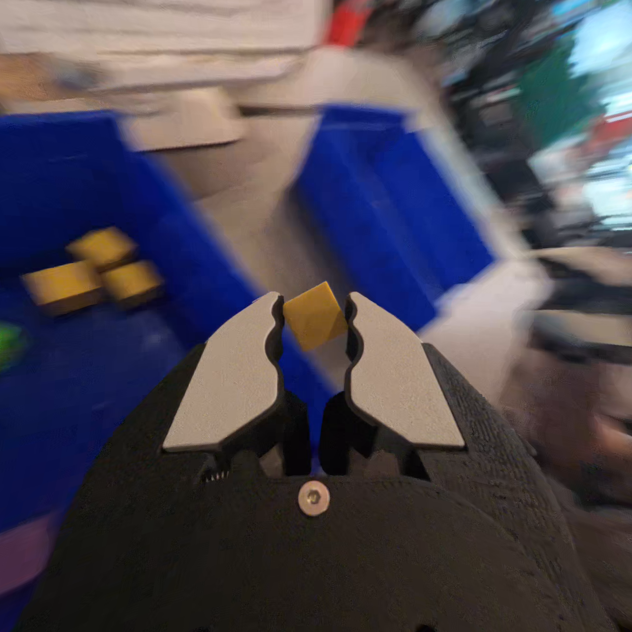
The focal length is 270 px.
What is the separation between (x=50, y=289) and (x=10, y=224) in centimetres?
4.9

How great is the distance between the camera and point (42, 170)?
0.551 feet

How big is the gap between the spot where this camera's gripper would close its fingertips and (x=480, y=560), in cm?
11.6

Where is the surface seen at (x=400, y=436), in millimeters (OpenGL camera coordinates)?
(20, -29, -64)

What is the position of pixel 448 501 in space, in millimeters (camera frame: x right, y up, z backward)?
(24, -34, -49)

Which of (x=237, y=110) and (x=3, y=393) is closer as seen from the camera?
(x=3, y=393)

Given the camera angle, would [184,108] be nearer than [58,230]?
No

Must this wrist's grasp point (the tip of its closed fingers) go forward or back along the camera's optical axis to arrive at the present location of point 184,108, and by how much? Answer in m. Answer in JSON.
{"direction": "forward", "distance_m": 0.182}

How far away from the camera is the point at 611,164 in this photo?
2.777m

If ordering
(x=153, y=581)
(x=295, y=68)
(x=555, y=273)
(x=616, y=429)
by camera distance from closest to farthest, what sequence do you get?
(x=153, y=581) → (x=555, y=273) → (x=295, y=68) → (x=616, y=429)

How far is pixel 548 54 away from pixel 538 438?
1.923 meters

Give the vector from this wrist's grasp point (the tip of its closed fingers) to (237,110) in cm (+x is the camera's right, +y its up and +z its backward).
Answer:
(-11.0, 28.2, -23.2)

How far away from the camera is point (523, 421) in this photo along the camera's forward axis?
416mm

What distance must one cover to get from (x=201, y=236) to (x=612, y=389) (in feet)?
1.479

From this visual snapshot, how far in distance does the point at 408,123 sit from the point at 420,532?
530 mm

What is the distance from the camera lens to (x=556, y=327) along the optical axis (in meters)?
0.212

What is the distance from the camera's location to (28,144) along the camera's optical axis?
153 mm

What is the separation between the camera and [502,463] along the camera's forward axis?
0.058 m

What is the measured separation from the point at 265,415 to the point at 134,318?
21.5cm

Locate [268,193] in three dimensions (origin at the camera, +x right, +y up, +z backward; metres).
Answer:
(-0.063, 0.164, -0.353)

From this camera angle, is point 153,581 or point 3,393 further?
point 3,393

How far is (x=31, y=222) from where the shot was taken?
18.8 centimetres

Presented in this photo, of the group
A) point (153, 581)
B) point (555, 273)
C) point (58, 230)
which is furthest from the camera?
point (555, 273)

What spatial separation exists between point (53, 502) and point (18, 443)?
0.045 metres

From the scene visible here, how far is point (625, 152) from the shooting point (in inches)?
112.44

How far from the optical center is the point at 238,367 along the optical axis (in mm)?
84

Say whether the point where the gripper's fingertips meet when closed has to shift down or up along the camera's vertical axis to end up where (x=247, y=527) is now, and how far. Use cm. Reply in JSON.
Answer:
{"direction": "down", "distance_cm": 4.6}
